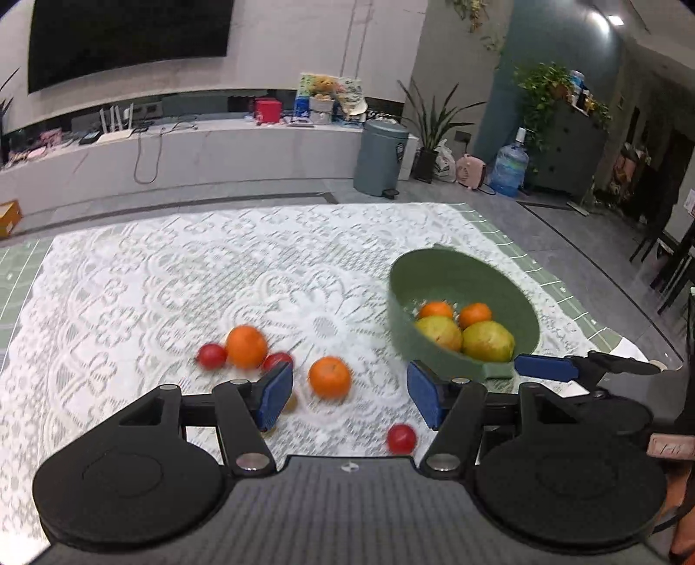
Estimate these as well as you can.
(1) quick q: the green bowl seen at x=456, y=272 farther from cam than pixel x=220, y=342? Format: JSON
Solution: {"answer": true}
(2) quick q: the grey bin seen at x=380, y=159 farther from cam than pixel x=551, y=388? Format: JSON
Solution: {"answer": true}
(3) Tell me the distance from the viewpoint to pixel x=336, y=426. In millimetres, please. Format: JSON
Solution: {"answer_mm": 301}
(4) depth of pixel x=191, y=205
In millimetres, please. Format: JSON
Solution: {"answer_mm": 1405}
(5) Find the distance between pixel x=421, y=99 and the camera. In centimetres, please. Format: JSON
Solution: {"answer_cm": 191.6}
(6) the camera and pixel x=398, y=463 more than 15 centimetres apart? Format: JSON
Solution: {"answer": false}
